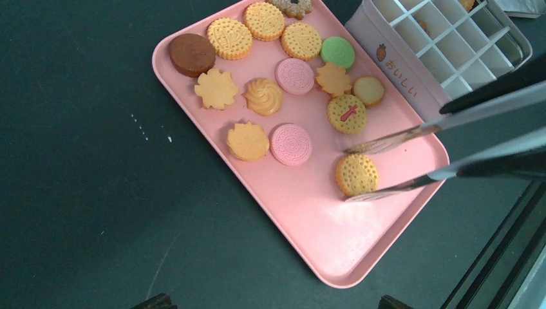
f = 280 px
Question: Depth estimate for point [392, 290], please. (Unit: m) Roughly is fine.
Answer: about 0.28 m

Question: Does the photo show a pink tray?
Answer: yes

